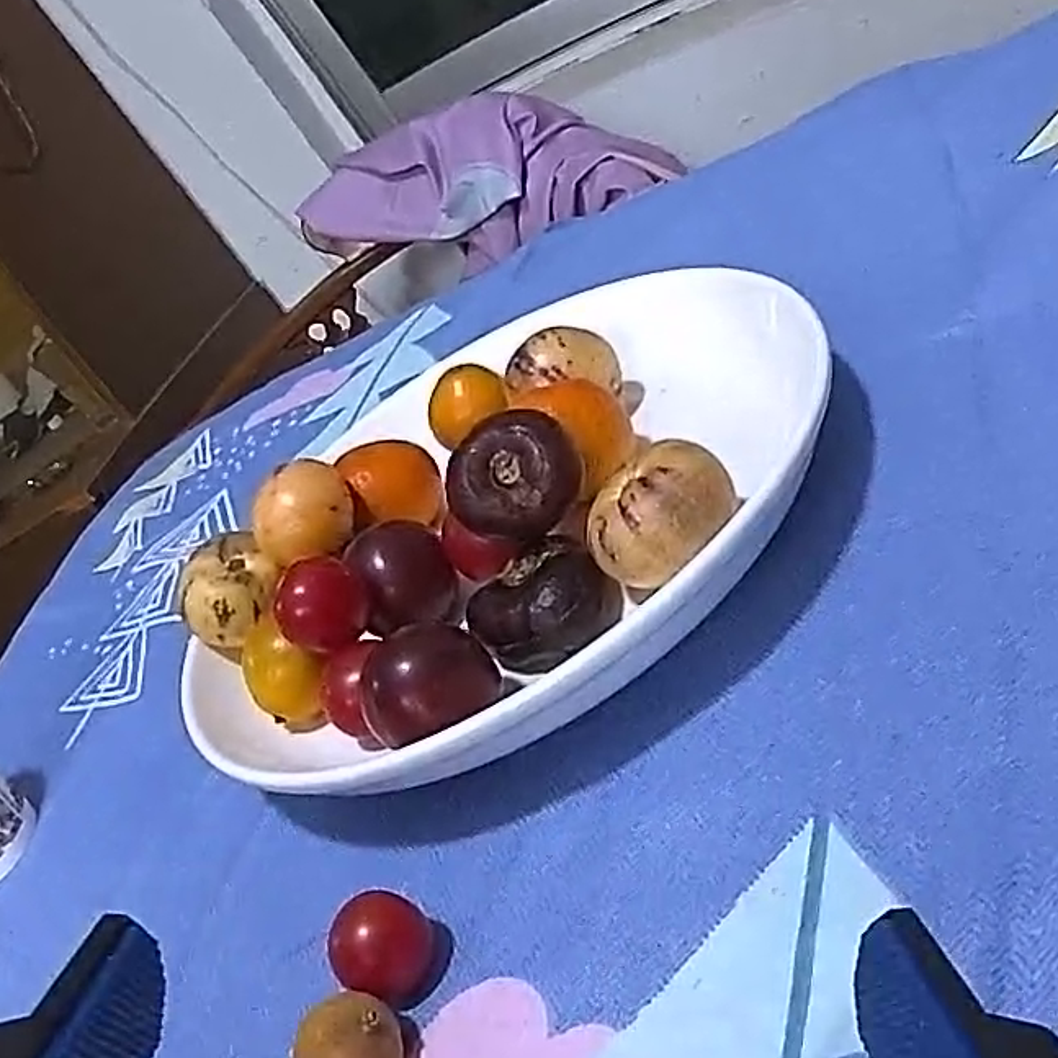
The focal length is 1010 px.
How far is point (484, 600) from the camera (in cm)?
29.7
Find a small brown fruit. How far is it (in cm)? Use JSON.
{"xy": [350, 1052], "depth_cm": 21.8}
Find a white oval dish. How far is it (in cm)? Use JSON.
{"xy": [738, 555], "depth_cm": 25.2}
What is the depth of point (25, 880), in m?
0.41
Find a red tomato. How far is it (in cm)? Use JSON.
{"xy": [381, 945], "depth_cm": 23.8}
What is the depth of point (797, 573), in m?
0.28
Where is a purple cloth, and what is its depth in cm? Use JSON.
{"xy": [491, 179], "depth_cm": 103.4}
